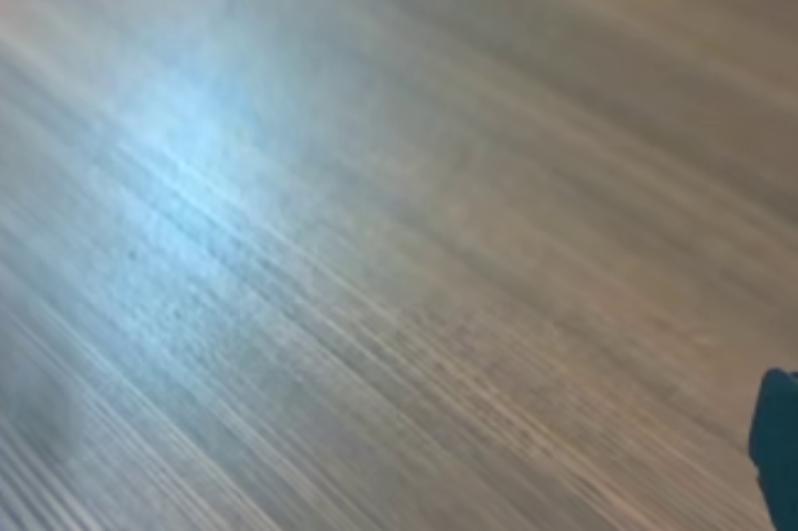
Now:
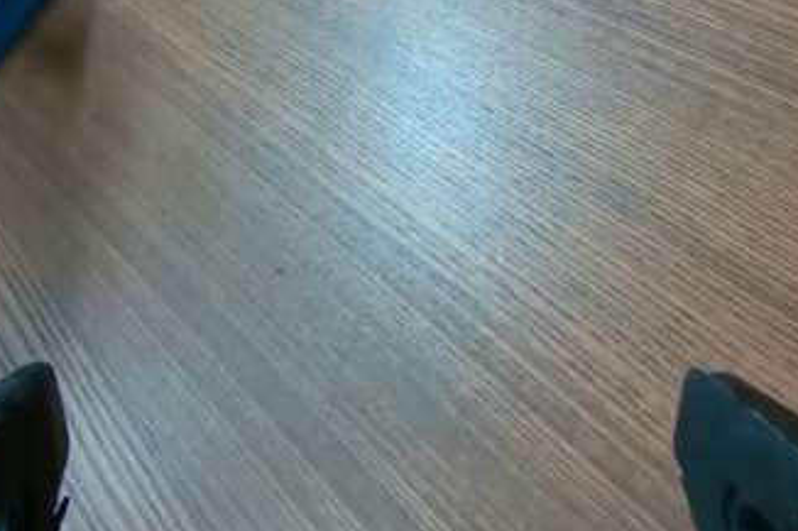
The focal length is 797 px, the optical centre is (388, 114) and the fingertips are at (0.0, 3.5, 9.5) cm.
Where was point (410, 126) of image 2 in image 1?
[249, 151]
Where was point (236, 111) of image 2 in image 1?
[95, 126]
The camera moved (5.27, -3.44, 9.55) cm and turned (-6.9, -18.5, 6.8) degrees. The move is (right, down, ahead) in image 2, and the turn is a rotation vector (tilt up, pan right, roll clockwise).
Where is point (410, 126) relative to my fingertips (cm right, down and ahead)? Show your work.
Same point in image 1: (249, 151)
Lens distortion: small
Corrected for the turn = (249, 151) rotated by (6.9, 18.5, -6.8) degrees = (508, 55)
Disparity in x = 508 − 410 = 98 px
Pixels from centre = 508 − 388 = 120 px
Depth = (focal length × move right − pixels from centre × move ahead) / disparity = (797 × 5.27 − 120 × 9.55) / 98 = (4200.19 − 1146) / 98 = 3054.19 / 98 = 31.2 cm
Right of the camera = (x − centre x) × depth / focal length = (410 − 388) × 31.2 / 797 = 0.9 cm
Down from the camera = (y − centre y) × depth / focal length = (126 − 114) × 31.2 / 797 = 0.5 cm
Offset = (right, down, depth) − fingertips = (0.9, 0.5, 31.2) − (0.0, 3.5, 9.5) = (0.9, -3.0, 21.7) cm
Would the fingertips close on that exact spot? no
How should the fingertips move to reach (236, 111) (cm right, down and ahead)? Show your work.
Same point in image 1: (95, 126)
Lens distortion: small
Corrected for the turn = (95, 126) rotated by (6.9, 18.5, -6.8) degrees = (361, 49)
Disparity in x = 361 − 236 = 125 px
Pixels from centre = 361 − 388 = -27 px
Depth = (focal length × move right − pixels from centre × move ahead) / disparity = (797 × 5.27 − (-27) × 9.55) / 125 = (4200.19 − (-257.85)) / 125 = 4458.04 / 125 = 35.7 cm
Right of the camera = (x − centre x) × depth / focal length = (236 − 388) × 35.7 / 797 = -6.8 cm
Down from the camera = (y − centre y) × depth / focal length = (111 − 114) × 35.7 / 797 = -0.1 cm
Offset = (right, down, depth) − fingertips = (-6.8, -0.1, 35.7) − (0.0, 3.5, 9.5) = (-6.8, -3.6, 26.2) cm
Would the fingertips close on that exact spot? no
